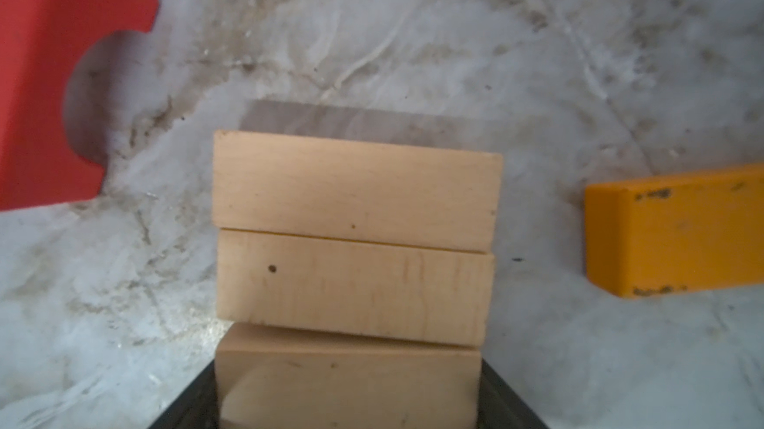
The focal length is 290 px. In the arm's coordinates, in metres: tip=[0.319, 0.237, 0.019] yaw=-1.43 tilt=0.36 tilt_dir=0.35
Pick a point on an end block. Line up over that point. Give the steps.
End block: at (342, 402)
Going straight down, the gripper lands at: (344, 372)
Gap right in the picture ≈ 0.000 m
Gap up in the picture ≈ -0.001 m
Picture right, in the arm's axes = (cos(yaw), sin(yaw)) = (cos(-1.43), sin(-1.43)) = (0.140, -0.990)
Picture up, in the arm's axes = (-sin(yaw), cos(yaw)) = (0.990, 0.140)
Move = gap right · picture right + gap up · picture up = 0.000 · (0.140, -0.990) + (-0.001) · (0.990, 0.140) = (-0.001, 0.000) m
New position = tip + move = (0.319, 0.237) + (-0.001, 0.000) = (0.318, 0.237) m
Length of the move = √((-0.001)² + 0.000²) = 0.001 m
Already lined up (within 0.02 m)? 0.001 < 0.02, so yes
